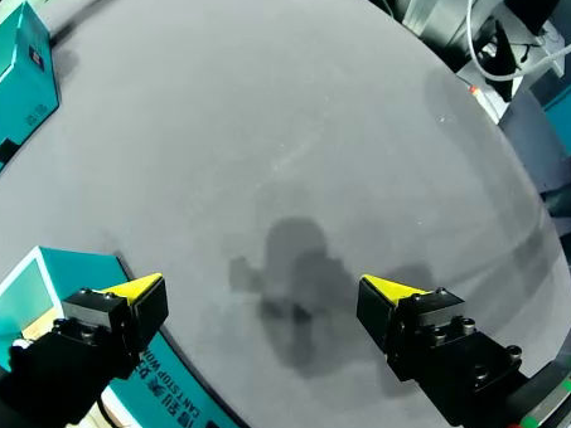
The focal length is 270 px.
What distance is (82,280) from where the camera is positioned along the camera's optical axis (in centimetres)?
20.2

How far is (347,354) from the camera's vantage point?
0.961ft

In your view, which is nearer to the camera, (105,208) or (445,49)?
(105,208)

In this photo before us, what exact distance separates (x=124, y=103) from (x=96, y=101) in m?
0.07

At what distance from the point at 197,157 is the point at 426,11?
2.505 feet

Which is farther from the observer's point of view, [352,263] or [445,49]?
[445,49]

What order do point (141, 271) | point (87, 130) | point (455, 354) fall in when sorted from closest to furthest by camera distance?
point (455, 354) → point (141, 271) → point (87, 130)

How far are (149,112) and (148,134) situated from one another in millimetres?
37

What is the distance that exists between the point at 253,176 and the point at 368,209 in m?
0.15

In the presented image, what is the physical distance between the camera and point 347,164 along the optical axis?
334 millimetres

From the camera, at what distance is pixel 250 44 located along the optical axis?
1.187ft

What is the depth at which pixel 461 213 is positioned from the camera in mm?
330

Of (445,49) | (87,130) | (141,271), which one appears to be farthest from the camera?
(445,49)

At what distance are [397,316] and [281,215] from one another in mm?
242

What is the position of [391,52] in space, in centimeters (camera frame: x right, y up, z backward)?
(18.8, 27.3, -37.3)

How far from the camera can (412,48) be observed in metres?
0.38

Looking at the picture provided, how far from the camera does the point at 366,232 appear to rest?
0.32 m

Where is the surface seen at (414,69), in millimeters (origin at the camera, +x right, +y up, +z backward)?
(224, 239, -369)

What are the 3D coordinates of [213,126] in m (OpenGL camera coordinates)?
(-0.096, 0.116, -0.335)

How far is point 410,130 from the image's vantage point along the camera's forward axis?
34.8 cm

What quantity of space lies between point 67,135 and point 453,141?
2.073 feet

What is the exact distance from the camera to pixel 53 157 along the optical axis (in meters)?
0.31

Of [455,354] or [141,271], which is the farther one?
[141,271]
